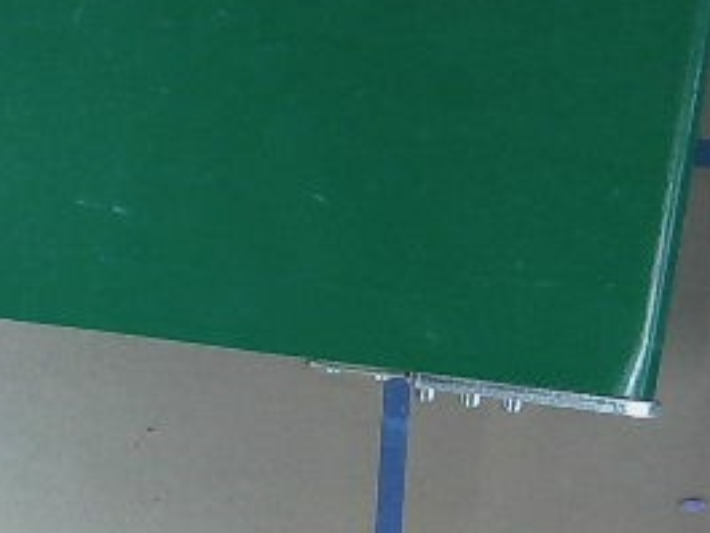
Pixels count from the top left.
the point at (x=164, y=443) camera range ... 46.7 cm
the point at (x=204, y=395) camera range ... 46.7 cm
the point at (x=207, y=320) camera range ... 39.4 cm
